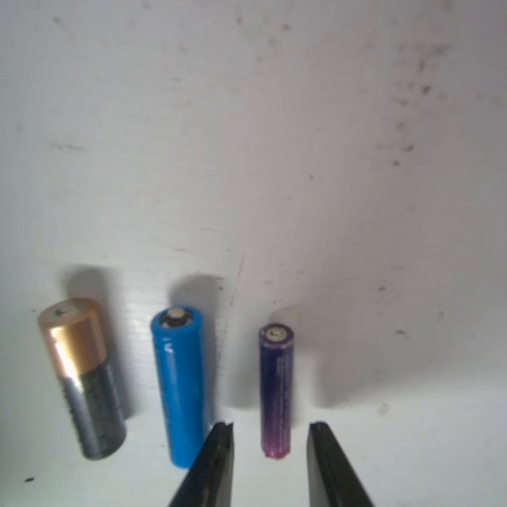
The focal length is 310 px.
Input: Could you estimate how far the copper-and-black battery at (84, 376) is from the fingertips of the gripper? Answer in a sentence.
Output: Distance from the claw tips to the copper-and-black battery at (84, 376) is estimated at 55 millimeters.
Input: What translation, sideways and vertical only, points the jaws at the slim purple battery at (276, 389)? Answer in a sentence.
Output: Lining the jaws up with the slim purple battery at (276, 389) requires a translation of 3 millimeters to the right and 18 millimeters up.
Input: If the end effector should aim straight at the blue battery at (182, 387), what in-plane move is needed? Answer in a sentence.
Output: The lateral and vertical move bringing the gripper in line with the blue battery at (182, 387) is 22 millimeters to the left and 23 millimeters up.
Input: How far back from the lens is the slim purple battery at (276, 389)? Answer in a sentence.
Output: From the viewpoint of this photo, the slim purple battery at (276, 389) is 89 millimeters away.
